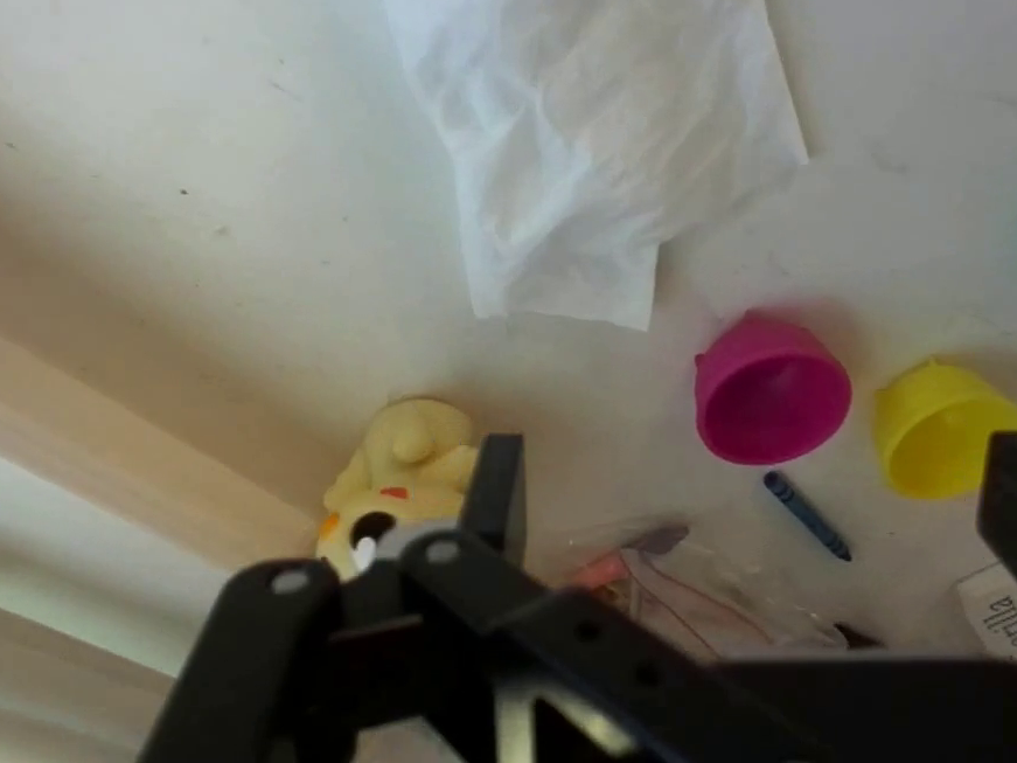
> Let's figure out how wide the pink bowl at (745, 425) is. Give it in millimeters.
Around 59 millimeters, I'd say.
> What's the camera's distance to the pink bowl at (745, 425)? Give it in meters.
Roughly 0.347 meters from the viewpoint.
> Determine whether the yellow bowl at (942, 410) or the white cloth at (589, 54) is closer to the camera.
The white cloth is closest.
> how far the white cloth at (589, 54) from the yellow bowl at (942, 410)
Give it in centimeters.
Best guess: 21.5 centimeters.
